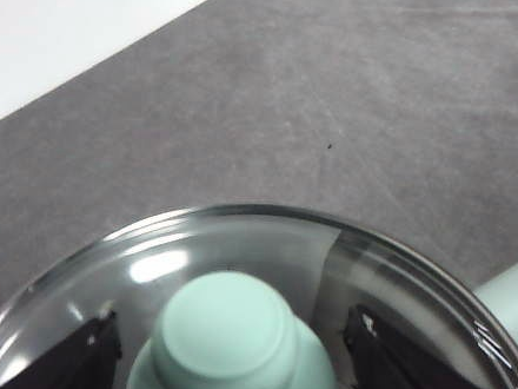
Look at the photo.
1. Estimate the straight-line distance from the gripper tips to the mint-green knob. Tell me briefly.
My estimate: 2.3 centimetres.
